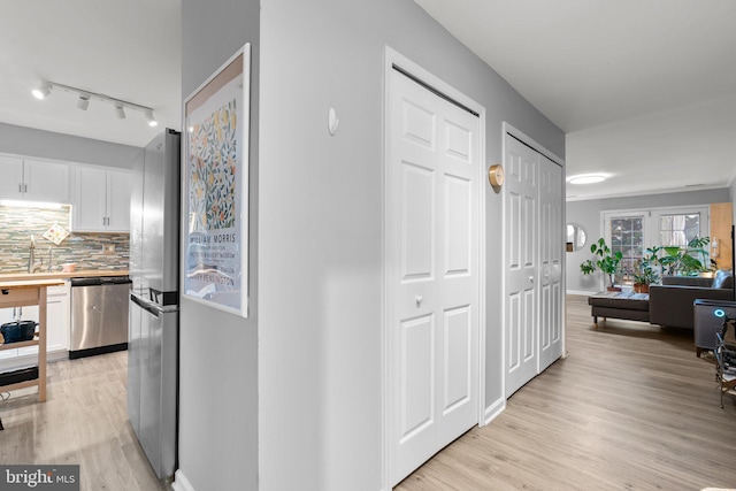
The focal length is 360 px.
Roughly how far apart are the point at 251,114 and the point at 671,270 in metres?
9.66

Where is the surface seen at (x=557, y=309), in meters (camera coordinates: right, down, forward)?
(1.99, 0.68, 3.81)

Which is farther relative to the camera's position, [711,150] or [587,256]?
[587,256]

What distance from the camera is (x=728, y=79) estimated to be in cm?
276

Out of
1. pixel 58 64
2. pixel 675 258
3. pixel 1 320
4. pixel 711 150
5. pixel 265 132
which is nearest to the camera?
pixel 265 132

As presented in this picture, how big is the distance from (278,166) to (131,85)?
98.7 inches

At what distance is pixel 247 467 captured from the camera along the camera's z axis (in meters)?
1.27

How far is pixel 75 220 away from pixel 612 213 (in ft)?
34.4

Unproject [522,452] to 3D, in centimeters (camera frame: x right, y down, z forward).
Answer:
(90, 120, 210)

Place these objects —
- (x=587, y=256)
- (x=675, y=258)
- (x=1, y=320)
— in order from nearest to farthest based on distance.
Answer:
(x=1, y=320) → (x=675, y=258) → (x=587, y=256)

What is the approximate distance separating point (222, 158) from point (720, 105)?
14.0 ft

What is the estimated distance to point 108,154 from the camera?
4.43m

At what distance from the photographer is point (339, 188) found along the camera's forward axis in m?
1.48

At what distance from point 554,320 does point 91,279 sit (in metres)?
5.00

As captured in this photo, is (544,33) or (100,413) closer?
(544,33)

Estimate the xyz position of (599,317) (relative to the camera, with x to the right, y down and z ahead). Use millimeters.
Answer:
(4034, 1261, 6293)

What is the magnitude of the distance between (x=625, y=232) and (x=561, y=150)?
21.0ft

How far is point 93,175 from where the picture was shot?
4.27 meters

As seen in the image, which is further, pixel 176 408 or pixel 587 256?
pixel 587 256

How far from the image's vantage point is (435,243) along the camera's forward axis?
2014mm

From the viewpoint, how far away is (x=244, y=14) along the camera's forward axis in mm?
1305

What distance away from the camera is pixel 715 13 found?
198 cm

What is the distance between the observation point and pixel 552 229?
366cm
